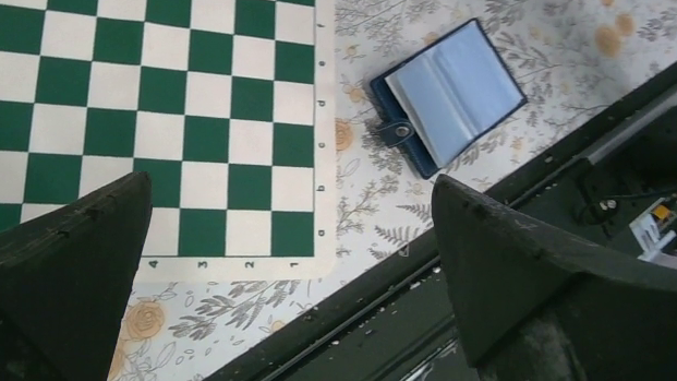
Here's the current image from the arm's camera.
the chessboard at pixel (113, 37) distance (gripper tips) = 27.8 centimetres
